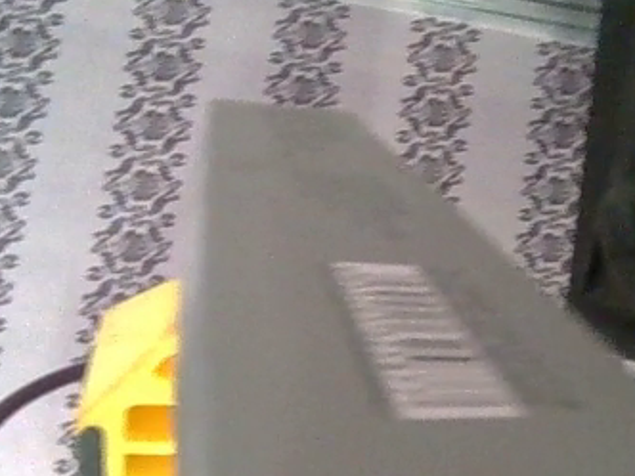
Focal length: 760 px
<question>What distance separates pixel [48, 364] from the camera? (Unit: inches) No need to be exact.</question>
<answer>28in</answer>
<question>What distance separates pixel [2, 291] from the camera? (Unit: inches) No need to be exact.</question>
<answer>29in</answer>
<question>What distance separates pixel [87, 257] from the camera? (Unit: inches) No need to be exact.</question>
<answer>29in</answer>
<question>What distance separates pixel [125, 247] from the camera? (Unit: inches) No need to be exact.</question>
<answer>29in</answer>
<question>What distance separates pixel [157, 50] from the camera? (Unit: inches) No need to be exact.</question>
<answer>31in</answer>
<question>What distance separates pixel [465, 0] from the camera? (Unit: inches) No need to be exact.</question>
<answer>31in</answer>
